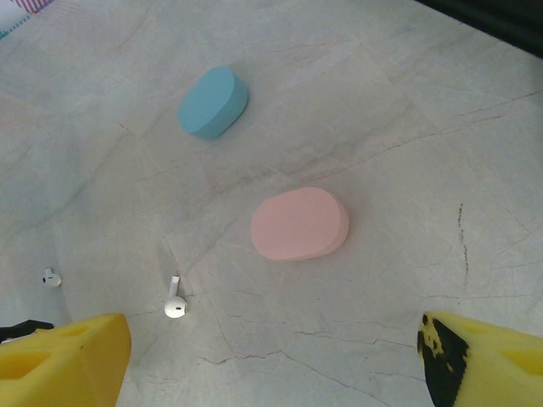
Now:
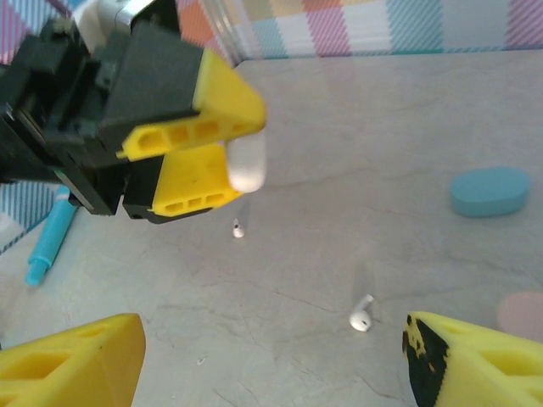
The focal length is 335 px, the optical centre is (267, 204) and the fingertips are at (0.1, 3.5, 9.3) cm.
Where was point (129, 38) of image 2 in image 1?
out of view
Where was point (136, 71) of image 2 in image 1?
out of view
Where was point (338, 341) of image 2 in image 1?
[173, 335]
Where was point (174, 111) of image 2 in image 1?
out of view
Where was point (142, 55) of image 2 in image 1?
out of view
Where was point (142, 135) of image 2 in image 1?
out of view
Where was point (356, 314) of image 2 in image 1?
[169, 304]
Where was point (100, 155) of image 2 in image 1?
out of view
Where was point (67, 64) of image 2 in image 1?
out of view
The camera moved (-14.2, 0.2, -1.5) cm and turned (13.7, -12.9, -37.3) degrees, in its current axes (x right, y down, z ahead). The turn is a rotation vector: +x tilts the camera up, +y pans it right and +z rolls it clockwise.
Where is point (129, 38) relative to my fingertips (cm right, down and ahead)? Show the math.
Match in image 1: out of view, so can't triangulate
Estimated depth ≈ 14.5 cm
Right of the camera ≈ -6.1 cm
Down from the camera ≈ -7.3 cm
From the fingertips = (right, down, depth) - fingertips = (-6.1, -7.3, 14.5) - (0.1, 3.5, 9.3) = (-6.2, -10.8, 5.2) cm
Between the fingers? no
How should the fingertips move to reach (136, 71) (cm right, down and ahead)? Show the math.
Match in image 1: out of view, so can't triangulate
Estimated depth ≈ 13.3 cm
Right of the camera = (x - centre x) × depth / focal length = (136 - 267) × 13.3 / 335 = -5.2 cm
Down from the camera = (y - centre y) × depth / focal length = (71 - 204) × 13.3 / 335 = -5.3 cm
From the fingertips = (right, down, depth) - fingertips = (-5.2, -5.3, 13.3) - (0.1, 3.5, 9.3) = (-5.3, -8.8, 4.0) cm
Between the fingers? no
